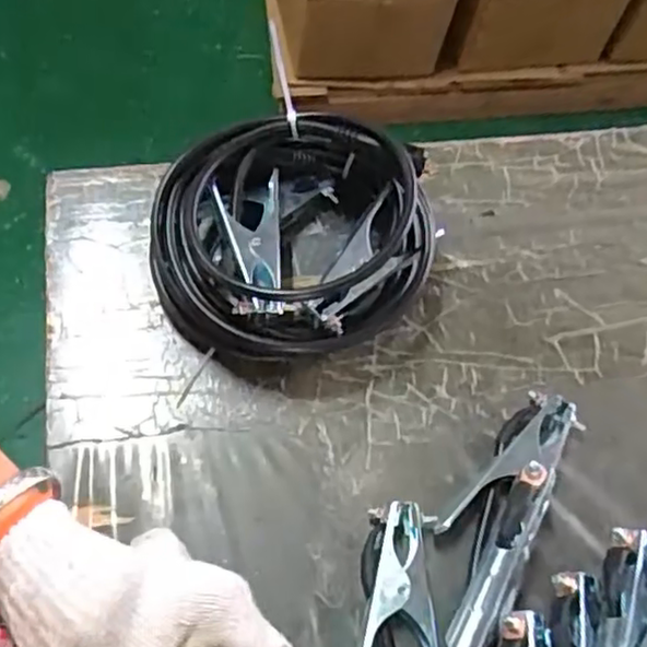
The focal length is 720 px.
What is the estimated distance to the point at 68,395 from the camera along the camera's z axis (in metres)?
0.504

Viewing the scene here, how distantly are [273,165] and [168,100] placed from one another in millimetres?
1217

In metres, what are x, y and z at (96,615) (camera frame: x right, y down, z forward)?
(-0.079, 0.101, 0.233)

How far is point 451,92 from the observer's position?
1.559 metres

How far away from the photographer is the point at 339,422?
0.518 meters

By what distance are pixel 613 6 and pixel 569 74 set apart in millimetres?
149

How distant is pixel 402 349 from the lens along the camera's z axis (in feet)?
1.811

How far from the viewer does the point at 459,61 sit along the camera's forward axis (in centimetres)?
150.2

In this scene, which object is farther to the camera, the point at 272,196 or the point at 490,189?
the point at 490,189

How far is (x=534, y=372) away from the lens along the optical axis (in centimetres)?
55.4

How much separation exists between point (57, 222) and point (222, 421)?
0.727ft

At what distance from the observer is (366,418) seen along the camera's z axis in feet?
1.712

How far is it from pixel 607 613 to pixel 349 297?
0.841ft

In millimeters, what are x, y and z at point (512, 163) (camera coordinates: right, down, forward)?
(153, -133, 638)

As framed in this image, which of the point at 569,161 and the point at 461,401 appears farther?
the point at 569,161

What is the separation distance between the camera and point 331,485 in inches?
19.51

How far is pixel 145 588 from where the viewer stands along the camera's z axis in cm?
24.2

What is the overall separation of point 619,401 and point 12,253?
1259 mm

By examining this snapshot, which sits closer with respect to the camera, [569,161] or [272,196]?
[272,196]

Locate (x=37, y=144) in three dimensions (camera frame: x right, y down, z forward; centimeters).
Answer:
(-64.2, -39.5, 155.0)

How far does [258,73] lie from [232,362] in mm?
1299
